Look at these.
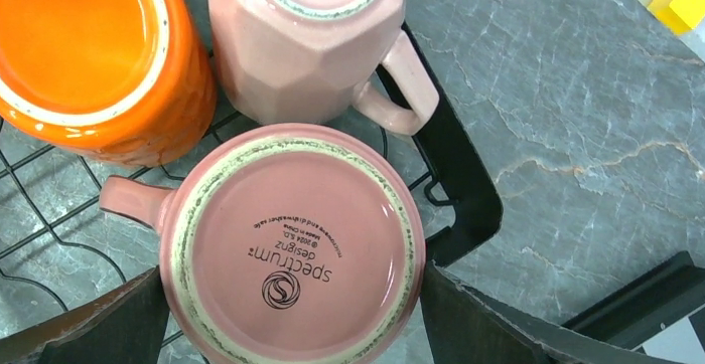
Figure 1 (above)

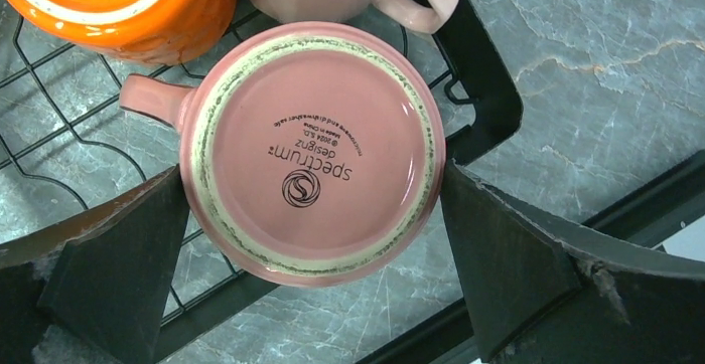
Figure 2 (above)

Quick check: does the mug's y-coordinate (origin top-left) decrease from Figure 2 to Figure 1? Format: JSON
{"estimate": "no"}
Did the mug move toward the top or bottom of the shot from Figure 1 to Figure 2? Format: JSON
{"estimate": "top"}
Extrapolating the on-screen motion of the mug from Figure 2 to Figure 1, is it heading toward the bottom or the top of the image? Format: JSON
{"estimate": "the bottom"}
